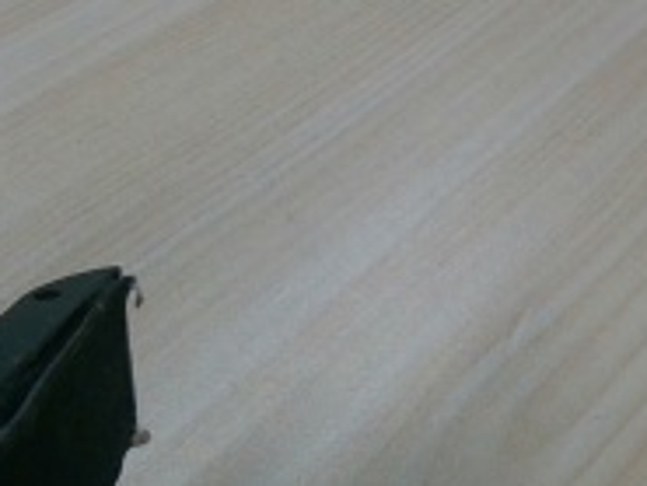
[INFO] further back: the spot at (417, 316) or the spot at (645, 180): spot at (645, 180)
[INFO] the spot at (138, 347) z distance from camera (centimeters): 14
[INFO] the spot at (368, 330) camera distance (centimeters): 14
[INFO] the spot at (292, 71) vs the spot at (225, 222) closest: spot at (225, 222)
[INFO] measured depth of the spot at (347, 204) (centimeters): 16
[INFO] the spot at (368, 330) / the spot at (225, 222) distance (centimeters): 4
